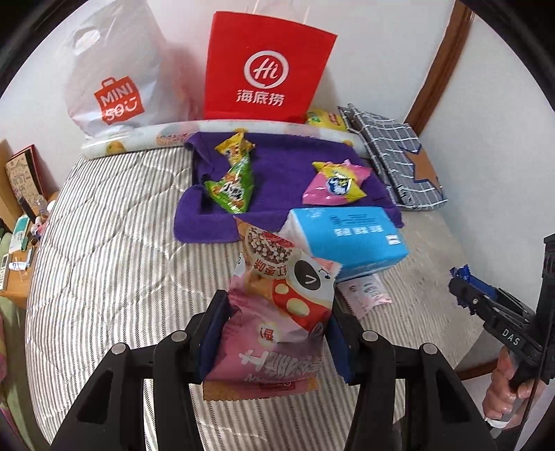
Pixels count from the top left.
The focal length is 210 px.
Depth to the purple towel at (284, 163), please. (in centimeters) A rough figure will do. ~38 cm.
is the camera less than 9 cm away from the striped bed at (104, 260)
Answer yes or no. No.
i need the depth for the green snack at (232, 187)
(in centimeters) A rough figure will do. ~27 cm.
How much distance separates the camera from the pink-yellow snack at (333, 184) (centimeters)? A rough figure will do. ~32 cm.
